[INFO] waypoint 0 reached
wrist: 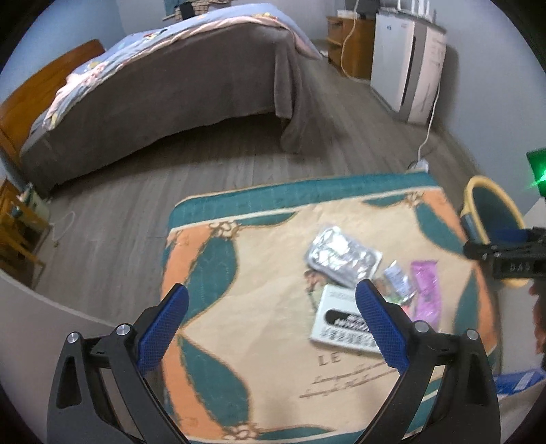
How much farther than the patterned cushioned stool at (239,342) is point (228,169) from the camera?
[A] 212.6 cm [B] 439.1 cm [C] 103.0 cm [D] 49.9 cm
[D]
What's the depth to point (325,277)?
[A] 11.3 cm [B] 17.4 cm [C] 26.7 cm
[C]
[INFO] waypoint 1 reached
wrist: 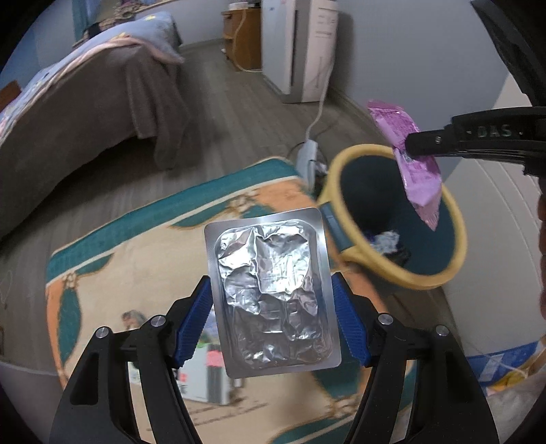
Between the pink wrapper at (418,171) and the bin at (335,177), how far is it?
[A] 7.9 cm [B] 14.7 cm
[B]
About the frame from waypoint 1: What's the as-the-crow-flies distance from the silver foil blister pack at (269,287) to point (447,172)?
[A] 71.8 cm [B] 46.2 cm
[A]
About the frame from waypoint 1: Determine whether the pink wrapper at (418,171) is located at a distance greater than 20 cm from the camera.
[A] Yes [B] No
[B]
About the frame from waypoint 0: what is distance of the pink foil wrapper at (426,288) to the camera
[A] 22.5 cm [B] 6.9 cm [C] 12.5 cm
[A]
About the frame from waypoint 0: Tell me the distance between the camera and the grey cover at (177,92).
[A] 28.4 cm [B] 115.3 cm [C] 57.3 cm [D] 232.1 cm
[C]
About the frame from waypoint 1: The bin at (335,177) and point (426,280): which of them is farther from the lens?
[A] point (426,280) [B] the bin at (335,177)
[B]
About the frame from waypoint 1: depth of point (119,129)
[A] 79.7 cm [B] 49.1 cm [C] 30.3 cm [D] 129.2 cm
[B]
